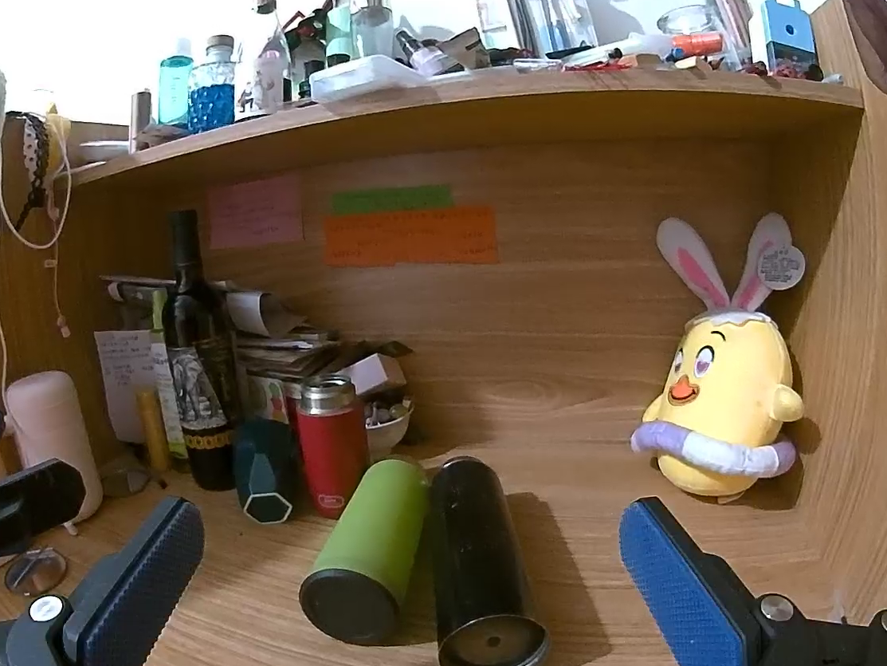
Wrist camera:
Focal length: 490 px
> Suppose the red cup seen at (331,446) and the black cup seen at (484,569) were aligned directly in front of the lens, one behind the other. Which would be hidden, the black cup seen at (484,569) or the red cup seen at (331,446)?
The red cup
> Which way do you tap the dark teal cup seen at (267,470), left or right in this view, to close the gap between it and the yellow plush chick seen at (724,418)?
Right
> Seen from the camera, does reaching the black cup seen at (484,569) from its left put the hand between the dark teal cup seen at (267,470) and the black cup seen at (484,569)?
Yes
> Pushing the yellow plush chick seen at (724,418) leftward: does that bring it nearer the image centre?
Yes
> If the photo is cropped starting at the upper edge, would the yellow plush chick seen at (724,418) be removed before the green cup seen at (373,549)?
Yes
